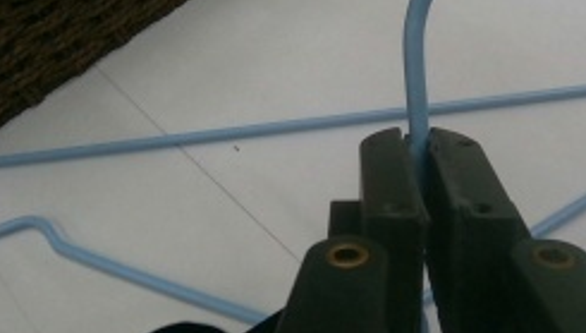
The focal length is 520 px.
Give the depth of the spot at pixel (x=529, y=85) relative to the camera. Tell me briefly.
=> It's about 23.8 centimeters away.
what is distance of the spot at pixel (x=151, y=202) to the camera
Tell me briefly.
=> 24.7 centimeters from the camera.
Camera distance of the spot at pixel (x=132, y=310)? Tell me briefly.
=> Estimated at 22.1 centimeters.
